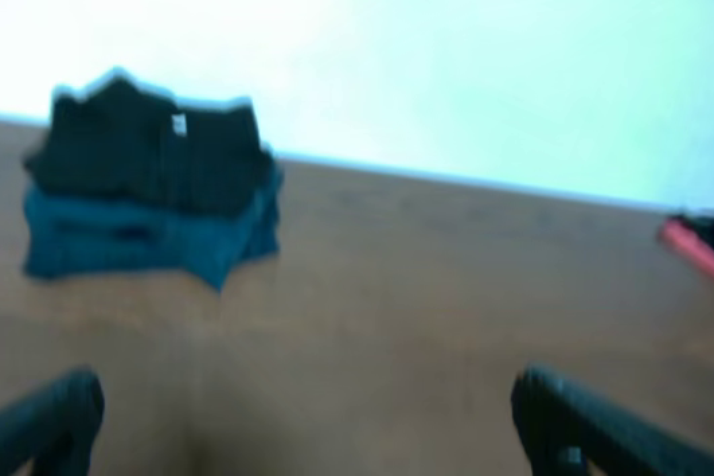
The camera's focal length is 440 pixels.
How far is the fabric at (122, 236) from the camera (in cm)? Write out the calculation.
Physical span ≈ 23.8 cm
Edges: (29, 242), (275, 227)
Apparent span = sqrt((275 - 29)^2 + (242 - 227)^2) = 246 px
Depth = focal length * physical span / apparent span = 440 * 23.8 / 246 = 42.6 cm
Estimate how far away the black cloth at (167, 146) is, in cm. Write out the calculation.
Physical span ≈ 21.3 cm
Edges: (51, 130), (272, 162)
Apparent span = sqrt((272 - 51)^2 + (162 - 130)^2) = 223 px
Depth = focal length * physical span / apparent span = 440 * 21.3 / 223 = 42.0 cm
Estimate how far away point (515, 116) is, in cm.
66.5
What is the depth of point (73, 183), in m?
0.373
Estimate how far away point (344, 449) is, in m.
0.333
